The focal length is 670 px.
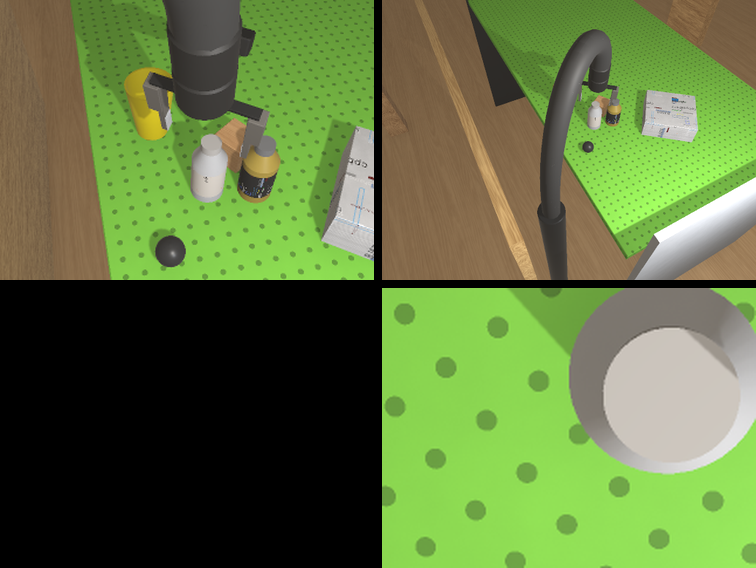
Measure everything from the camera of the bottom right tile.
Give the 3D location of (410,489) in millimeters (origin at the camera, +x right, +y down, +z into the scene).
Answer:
(-65, 25, 282)

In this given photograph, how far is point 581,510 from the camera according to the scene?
27.5 centimetres

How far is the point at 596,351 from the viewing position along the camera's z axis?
6.73 inches

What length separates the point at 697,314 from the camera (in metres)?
0.164

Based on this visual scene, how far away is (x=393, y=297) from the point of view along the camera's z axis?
26.8cm

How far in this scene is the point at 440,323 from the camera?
26.8 centimetres

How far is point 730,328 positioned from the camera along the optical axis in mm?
168

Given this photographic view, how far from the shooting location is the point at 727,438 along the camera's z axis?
6.87 inches

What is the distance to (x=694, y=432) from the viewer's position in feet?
0.484

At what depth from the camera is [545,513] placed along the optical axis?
0.277 m
